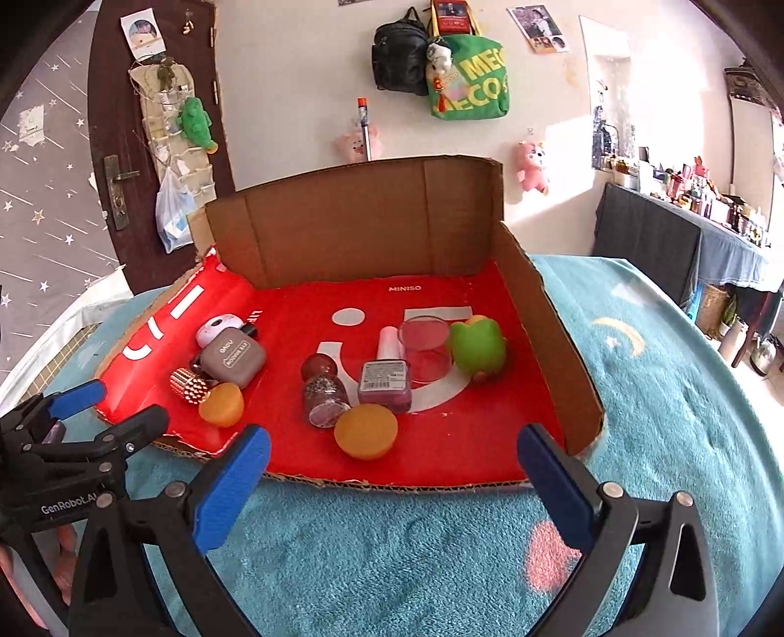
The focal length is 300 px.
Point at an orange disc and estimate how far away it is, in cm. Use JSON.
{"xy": [366, 432], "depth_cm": 16.8}
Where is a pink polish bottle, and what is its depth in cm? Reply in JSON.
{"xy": [385, 383], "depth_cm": 19.2}
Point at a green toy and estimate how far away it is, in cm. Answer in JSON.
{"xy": [194, 120], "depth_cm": 72.1}
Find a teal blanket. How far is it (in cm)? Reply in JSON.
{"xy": [311, 562], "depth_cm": 12.3}
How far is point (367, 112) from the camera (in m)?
0.947
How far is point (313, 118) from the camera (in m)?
1.035
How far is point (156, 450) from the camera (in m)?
0.180
